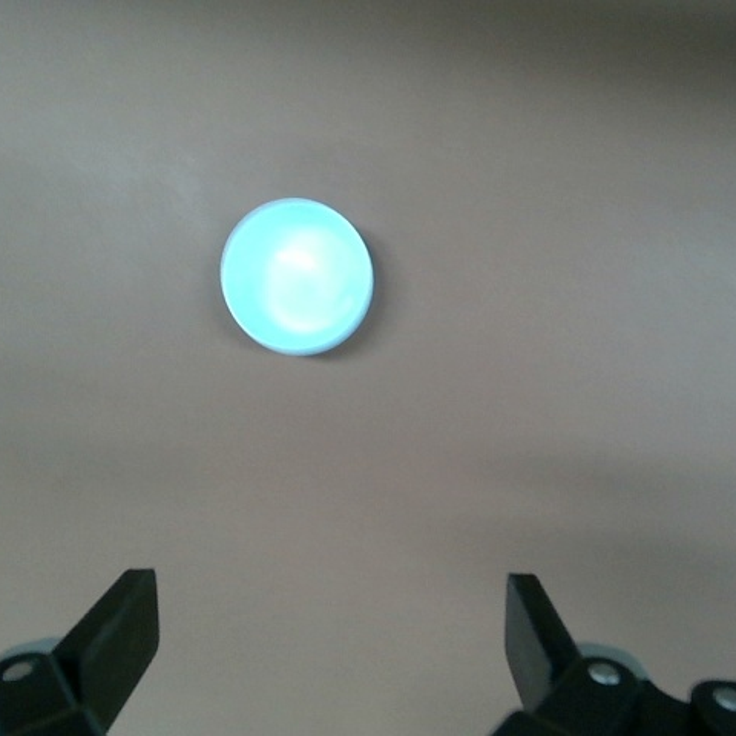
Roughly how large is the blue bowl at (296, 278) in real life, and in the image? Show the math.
Actual span ≈ 12.5 cm
Opposite edges: (296, 198), (296, 354)
Span in the image = 354 - 198 = 156 px
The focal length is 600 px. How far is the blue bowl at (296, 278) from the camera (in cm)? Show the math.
Depth = focal length · actual span / span in the image = 600 · 12.5 / 156 = 48.1 cm
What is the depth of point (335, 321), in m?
0.49
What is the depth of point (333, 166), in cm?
50.3
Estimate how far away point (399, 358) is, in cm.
51.6
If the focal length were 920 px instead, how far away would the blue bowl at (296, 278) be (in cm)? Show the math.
Depth = focal length · actual span / span in the image = 920 · 12.5 / 156 = 73.7 cm
